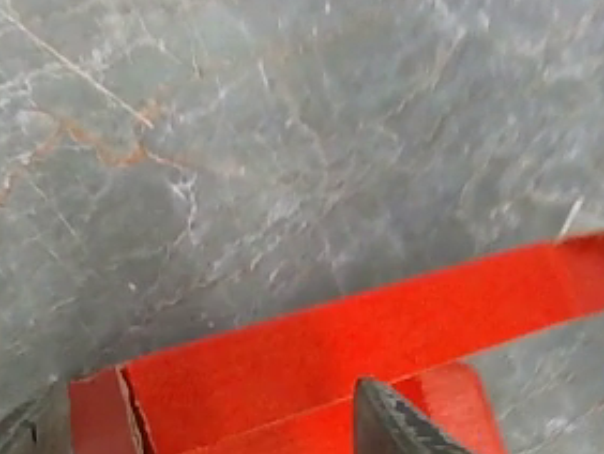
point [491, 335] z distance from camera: 0.218 m
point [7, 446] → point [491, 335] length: 0.141 m
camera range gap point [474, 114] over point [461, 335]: 0.135 m
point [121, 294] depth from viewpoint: 0.267 m
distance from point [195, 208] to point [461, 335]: 0.111 m
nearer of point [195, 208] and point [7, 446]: point [7, 446]
